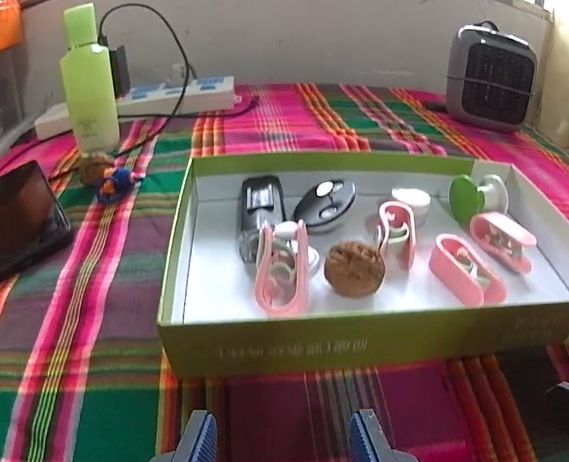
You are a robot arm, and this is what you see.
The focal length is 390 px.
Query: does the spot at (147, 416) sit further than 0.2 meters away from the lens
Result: no
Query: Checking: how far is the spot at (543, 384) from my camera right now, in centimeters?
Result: Looks like 15.1 centimeters.
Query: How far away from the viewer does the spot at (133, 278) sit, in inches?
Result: The spot at (133, 278) sits about 8.1 inches away.
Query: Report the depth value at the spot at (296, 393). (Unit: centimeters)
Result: 15.0 centimeters or so.
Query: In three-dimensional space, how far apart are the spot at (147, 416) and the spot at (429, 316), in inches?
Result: Around 4.7 inches, point to point.
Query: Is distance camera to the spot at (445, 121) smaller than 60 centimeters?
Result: yes
